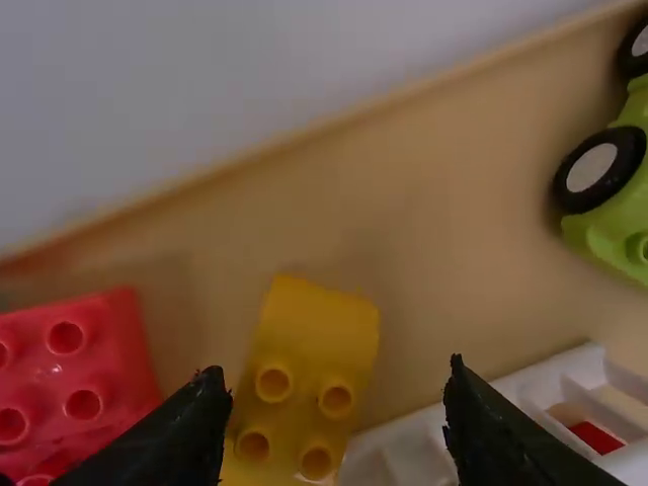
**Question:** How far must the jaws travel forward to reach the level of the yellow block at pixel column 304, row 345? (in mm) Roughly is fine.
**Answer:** 8

